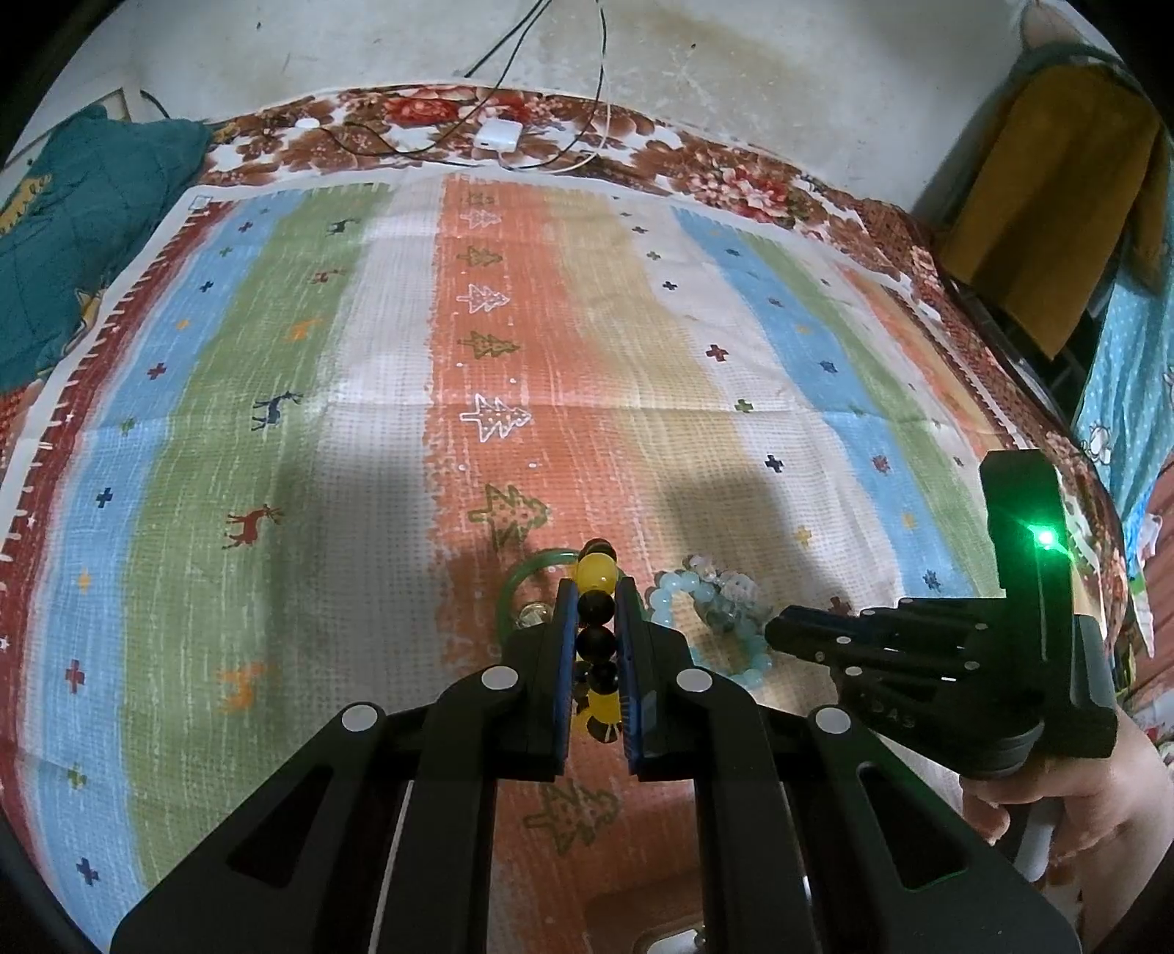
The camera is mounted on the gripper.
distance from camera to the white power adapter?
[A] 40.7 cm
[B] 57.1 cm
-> [B] 57.1 cm
